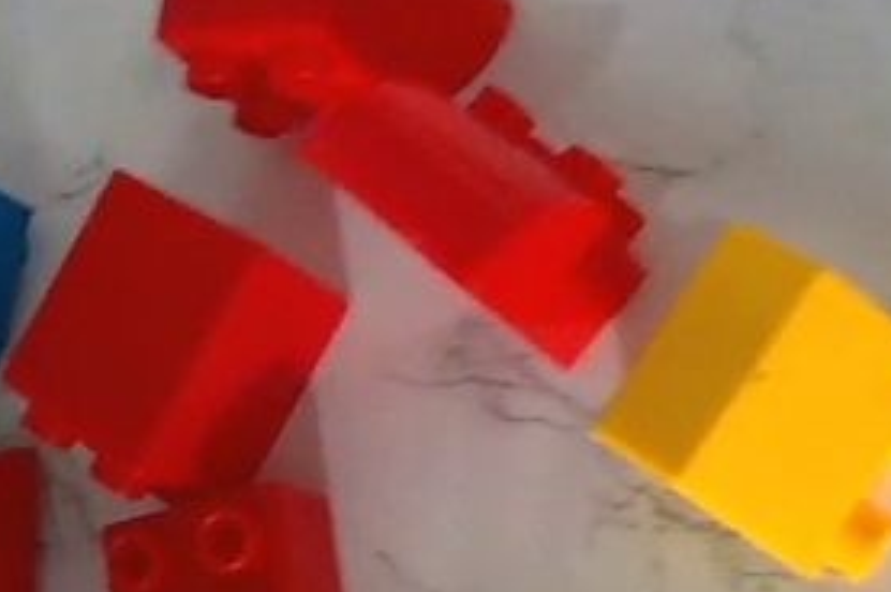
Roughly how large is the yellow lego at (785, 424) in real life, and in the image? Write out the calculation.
Physical size ≈ 3.2 cm
Endpoints: (720, 521), (869, 299)
Apparent size = √((869 - 720)² + (521 - 299)²) = 267 px
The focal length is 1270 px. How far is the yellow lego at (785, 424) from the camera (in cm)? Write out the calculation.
Distance from the camera = focal length · physical size / apparent size = 1270 · 3.2 / 267 = 15.2 cm
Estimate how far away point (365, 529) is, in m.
0.20
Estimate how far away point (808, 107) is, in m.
0.18
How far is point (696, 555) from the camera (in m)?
0.18
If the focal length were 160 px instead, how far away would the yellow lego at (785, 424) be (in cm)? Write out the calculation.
Distance from the camera = focal length · physical size / apparent size = 160 · 3.2 / 267 = 1.9 cm
